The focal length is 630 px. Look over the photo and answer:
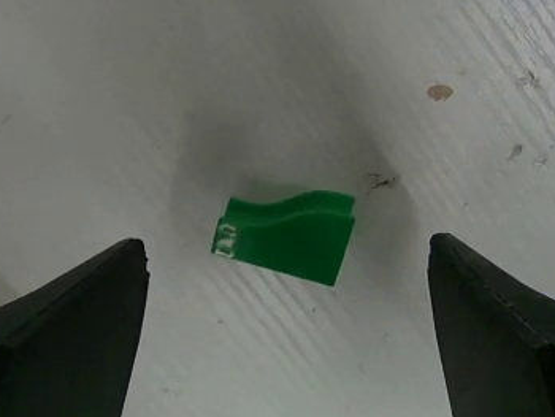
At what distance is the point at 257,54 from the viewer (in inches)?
5.97

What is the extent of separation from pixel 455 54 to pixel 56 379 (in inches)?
4.32

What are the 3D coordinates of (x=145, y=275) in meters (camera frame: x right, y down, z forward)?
(-0.031, 0.015, 0.149)

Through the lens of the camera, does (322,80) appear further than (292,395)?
No

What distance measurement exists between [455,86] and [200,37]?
6.3cm

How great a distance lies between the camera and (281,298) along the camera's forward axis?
0.175m

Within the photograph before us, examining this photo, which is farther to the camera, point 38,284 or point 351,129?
point 38,284

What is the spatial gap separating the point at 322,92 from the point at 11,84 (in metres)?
0.079

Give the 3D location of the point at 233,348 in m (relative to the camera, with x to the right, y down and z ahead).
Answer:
(-0.012, 0.040, 0.182)

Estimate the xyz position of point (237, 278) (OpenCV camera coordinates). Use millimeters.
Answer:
(-11, 19, 174)

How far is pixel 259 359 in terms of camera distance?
0.183 meters

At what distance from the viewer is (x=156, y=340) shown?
0.184 metres

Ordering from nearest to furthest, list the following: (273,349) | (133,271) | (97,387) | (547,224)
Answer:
1. (97,387)
2. (133,271)
3. (547,224)
4. (273,349)

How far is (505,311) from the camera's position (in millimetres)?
94

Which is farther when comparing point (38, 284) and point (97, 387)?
point (38, 284)

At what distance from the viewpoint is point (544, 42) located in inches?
5.63

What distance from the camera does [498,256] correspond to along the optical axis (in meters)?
0.164

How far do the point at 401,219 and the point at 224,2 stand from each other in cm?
7.1

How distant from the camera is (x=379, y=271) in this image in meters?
0.169

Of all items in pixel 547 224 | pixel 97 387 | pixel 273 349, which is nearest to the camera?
pixel 97 387

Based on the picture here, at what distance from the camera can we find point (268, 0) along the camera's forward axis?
14.7 cm

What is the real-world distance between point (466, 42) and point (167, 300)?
10.6 centimetres

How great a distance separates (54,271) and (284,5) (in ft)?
0.320
